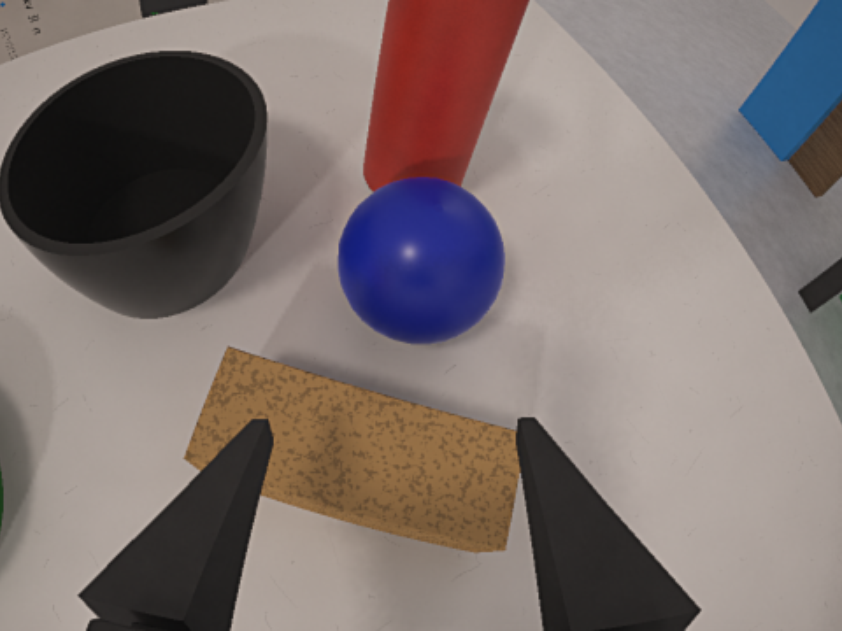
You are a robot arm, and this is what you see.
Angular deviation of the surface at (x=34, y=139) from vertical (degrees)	4
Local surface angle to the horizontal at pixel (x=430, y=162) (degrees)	90
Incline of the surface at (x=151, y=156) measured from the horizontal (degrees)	75
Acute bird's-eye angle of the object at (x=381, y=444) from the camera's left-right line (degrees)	13
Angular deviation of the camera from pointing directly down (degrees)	29
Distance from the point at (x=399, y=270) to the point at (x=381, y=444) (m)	0.06
